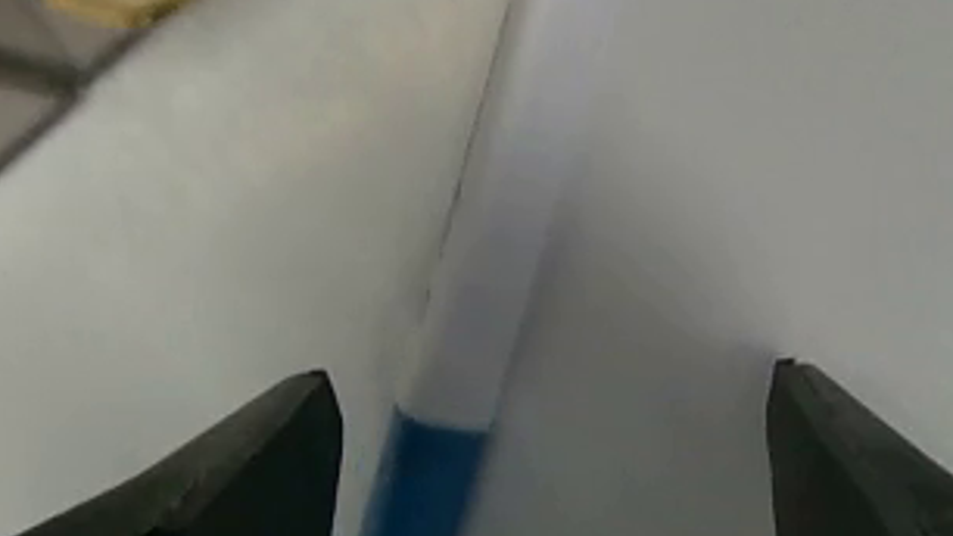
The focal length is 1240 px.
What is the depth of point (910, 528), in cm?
9.3
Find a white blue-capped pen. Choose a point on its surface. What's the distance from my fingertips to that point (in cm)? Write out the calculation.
Where the fingertips would meet: at (551, 396), depth ≈ 14.9 cm
White blue-capped pen: at (521, 166), depth ≈ 15.8 cm
Forward = object depth − fingertip depth = 15.8 − 14.9 = 0.9 cm
Right of the fingertips ≈ -0.4 cm
Down from the fingertips ≈ -2.8 cm
Distance = √(forward² + right² + down²) = √(0.9² + (-0.4)² + (-2.8)²) = 3.0 cm
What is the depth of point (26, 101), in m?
0.17
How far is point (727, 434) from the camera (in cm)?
15.3
